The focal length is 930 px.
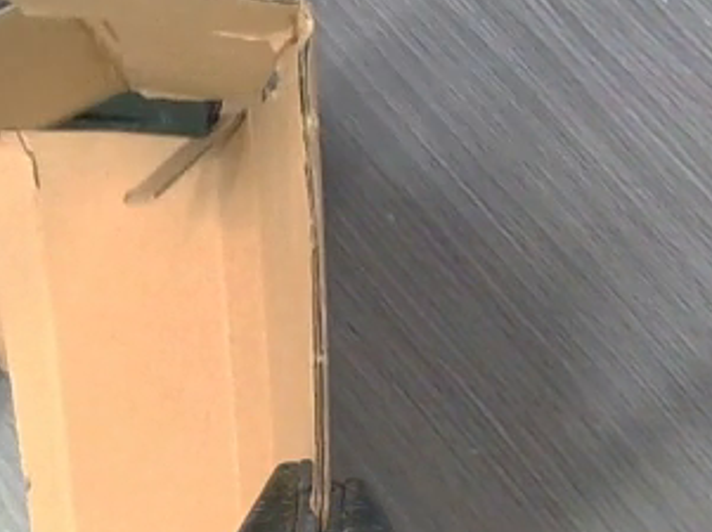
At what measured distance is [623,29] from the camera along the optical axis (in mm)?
376

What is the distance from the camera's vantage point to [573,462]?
0.355m

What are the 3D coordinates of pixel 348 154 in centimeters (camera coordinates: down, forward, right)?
(-4.6, 40.0, -0.3)

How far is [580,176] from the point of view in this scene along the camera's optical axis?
37.2 centimetres

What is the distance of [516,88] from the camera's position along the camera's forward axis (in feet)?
1.260

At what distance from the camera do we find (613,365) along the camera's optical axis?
1.171 feet

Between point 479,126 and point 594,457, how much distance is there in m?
0.140

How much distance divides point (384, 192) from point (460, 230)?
3.6cm

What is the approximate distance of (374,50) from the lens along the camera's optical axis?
404 millimetres

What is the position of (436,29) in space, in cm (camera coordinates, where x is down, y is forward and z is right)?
(-9.7, 39.7, 3.3)

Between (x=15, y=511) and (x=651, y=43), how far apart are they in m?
0.342

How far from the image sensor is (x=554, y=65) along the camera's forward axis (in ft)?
1.251

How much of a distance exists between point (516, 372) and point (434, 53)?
13.6cm

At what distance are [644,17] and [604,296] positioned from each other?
0.110 m

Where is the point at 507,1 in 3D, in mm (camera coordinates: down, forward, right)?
(-106, 391, 61)

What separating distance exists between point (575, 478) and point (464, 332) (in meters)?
0.072

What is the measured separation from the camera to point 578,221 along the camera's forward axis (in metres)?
0.369

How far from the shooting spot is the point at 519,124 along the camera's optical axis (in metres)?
0.382

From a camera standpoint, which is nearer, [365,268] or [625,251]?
[625,251]
